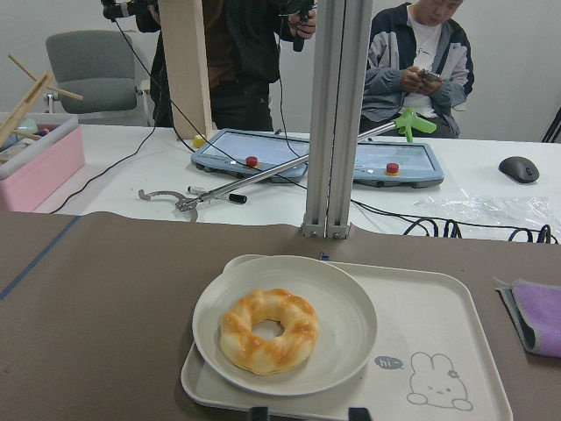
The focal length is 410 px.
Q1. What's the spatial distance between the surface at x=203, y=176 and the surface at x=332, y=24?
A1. 62.1 cm

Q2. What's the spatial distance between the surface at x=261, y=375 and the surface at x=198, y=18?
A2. 99.3 cm

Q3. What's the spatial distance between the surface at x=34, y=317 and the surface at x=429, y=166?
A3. 87.9 cm

